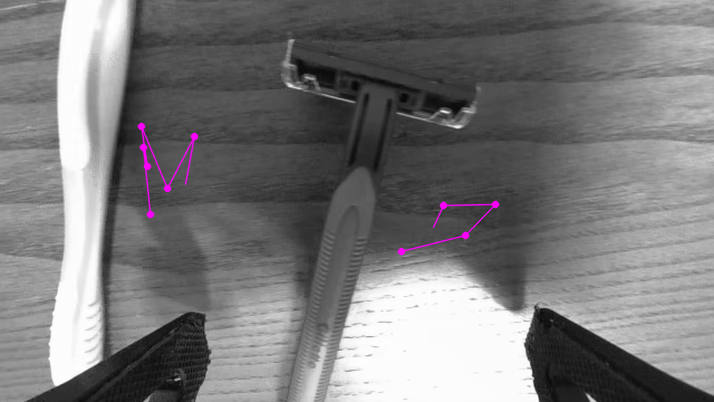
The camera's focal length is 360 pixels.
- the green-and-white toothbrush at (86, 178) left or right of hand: left
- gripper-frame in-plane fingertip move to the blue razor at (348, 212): 0.001m left, then 0.037m up
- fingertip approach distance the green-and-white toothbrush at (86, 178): 0.007m
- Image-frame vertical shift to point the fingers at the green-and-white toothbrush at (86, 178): up
